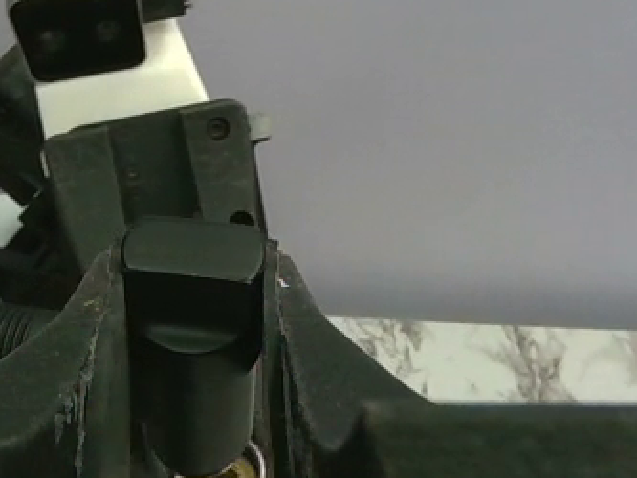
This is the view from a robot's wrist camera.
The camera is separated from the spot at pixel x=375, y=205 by 766 millimeters.
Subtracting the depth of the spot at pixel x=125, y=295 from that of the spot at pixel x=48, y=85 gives 131 millimeters.
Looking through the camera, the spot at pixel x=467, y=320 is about 899 millimeters away.
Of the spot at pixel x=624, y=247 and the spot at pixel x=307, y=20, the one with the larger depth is the spot at pixel x=624, y=247.
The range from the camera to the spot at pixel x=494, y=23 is 640 millimeters.
